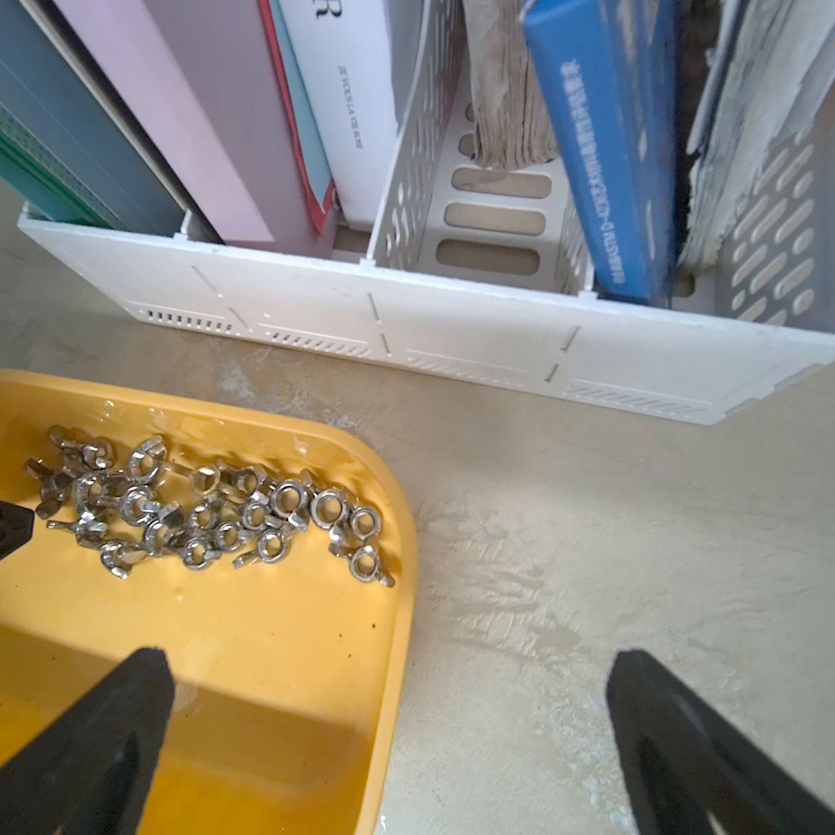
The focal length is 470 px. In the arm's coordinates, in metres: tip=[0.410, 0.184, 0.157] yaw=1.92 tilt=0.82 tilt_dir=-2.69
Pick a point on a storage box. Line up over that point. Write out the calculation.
Storage box: at (234, 652)
Where the gripper would land: (423, 632)
Gap right in the picture ≈ -0.095 m
Gap up in the picture ≈ -0.010 m
Picture right, in the arm's axes = (cos(yaw), sin(yaw)) = (cos(1.92), sin(1.92)) = (-0.342, 0.940)
Picture up, in the arm's axes = (-sin(yaw), cos(yaw)) = (-0.940, -0.342)
Move = gap right * picture right + gap up * picture up = -0.095 * (-0.342, 0.940) + (-0.010) * (-0.940, -0.342) = (0.042, -0.086) m
New position = tip + move = (0.410, 0.184) + (0.042, -0.086) = (0.452, 0.098) m
Length of the move = sqrt(0.042^2 + (-0.086)^2) = 0.096 m
Lined up already (within 0.02 m)? 0.096 >= 0.02, so no
